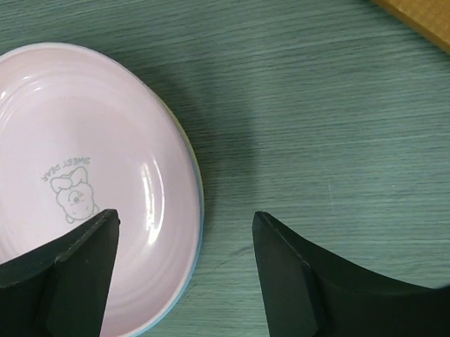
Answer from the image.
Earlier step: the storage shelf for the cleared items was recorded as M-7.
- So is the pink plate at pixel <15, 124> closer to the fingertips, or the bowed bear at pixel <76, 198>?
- The bowed bear
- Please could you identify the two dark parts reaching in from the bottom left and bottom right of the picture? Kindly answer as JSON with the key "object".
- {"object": "gripper fingers"}
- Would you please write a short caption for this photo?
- A pink plate with a cartoon bear print rests on a green surface in front of a black gripper.
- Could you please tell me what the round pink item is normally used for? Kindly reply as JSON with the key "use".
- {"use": "serving or holding food"}
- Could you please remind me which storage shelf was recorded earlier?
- Shelf M-7
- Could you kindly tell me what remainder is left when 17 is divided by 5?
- The remainder is 2.
